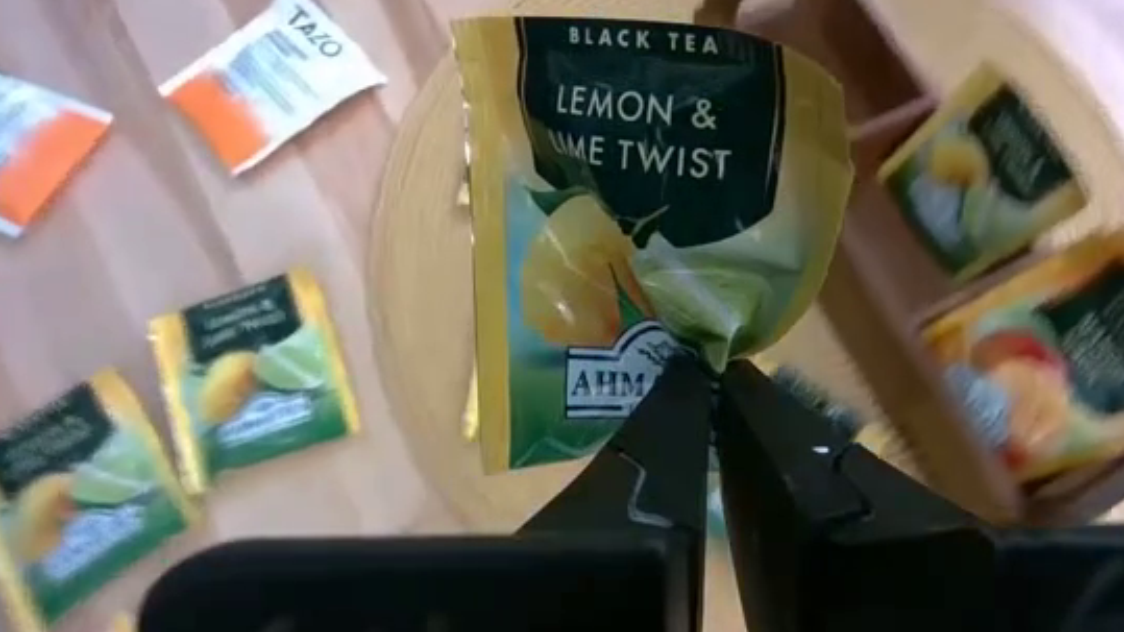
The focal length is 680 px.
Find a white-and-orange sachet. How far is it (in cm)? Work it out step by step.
Position in the image: (270, 76)
Edges: (203, 140), (341, 29)
Apparent span = √((341 - 203)² + (140 - 29)²) = 177 px
Actual span ≈ 8.2 cm
Depth = focal length × actual span / apparent span = 680 × 8.2 / 177 = 31.5 cm
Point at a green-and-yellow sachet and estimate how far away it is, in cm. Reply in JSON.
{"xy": [643, 222], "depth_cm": 10.2}
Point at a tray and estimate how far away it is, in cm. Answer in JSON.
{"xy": [895, 343], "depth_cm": 25.6}
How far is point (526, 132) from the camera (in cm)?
10.4
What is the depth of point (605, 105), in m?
0.098
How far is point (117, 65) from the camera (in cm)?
31.5
